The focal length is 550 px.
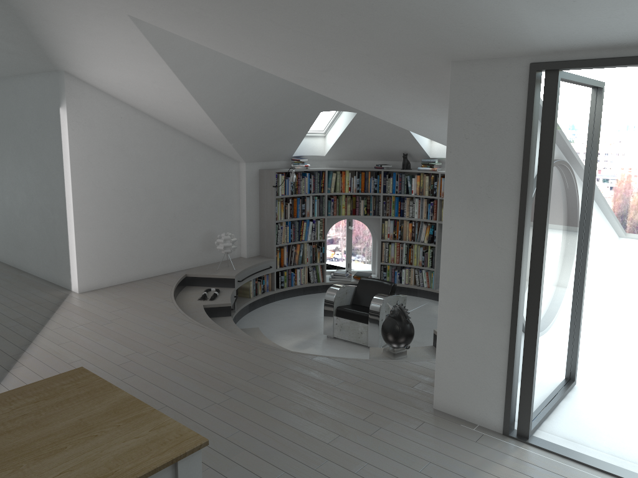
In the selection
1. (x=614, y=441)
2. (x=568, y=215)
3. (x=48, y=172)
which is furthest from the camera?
(x=568, y=215)

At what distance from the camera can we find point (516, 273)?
138 inches

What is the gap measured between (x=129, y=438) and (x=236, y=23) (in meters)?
2.88

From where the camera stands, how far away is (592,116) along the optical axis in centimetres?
1237

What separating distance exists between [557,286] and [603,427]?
63.9 ft

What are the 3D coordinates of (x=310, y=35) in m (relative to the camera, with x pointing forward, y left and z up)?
(3.81, 0.06, 1.29)

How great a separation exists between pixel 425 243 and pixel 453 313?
503 centimetres

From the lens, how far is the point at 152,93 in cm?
616

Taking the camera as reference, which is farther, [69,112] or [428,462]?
[69,112]

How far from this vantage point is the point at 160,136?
7.29 m

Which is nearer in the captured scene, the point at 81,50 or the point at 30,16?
the point at 30,16

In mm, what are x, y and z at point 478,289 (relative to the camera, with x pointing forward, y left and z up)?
(3690, -1064, -450)

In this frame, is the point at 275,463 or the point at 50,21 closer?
the point at 275,463

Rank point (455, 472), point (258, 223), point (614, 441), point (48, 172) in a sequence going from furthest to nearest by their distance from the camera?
point (258, 223), point (48, 172), point (614, 441), point (455, 472)

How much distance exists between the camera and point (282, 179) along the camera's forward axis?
848 centimetres

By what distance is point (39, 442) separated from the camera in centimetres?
214

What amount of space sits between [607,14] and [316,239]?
6.54 metres

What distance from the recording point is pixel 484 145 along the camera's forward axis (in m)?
3.54

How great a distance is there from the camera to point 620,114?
18433mm

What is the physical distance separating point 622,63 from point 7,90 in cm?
724

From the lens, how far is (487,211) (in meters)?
3.58

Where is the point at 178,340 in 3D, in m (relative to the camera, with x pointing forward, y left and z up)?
(5.26, 1.34, -1.12)

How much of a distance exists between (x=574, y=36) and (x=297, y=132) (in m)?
5.35
